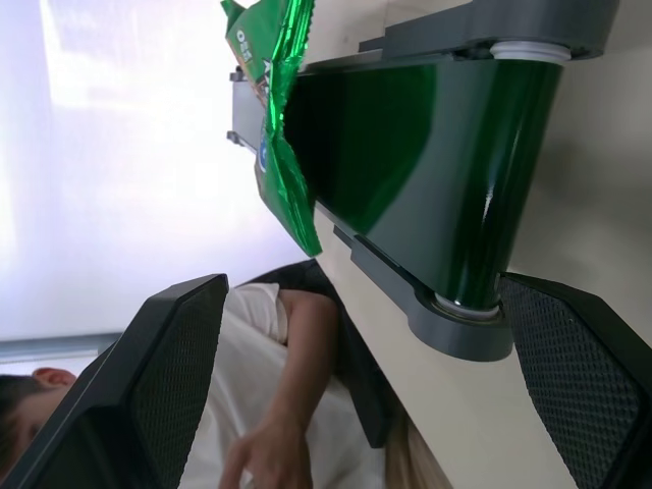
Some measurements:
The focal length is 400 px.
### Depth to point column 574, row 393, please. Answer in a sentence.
Measured from the camera, point column 574, row 393 is 2.8 inches away.

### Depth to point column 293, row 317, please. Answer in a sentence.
Measured from the camera, point column 293, row 317 is 26.8 inches away.

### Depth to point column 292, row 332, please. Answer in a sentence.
Measured from the camera, point column 292, row 332 is 25.9 inches away.

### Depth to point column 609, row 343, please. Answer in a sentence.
Measured from the camera, point column 609, row 343 is 2.5 inches away.

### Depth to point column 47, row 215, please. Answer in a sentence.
Measured from the camera, point column 47, row 215 is 33.9 inches away.

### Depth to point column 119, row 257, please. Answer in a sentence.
Measured from the camera, point column 119, row 257 is 37.6 inches away.

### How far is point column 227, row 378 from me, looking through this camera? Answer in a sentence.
Point column 227, row 378 appears at a camera distance of 24.8 inches.

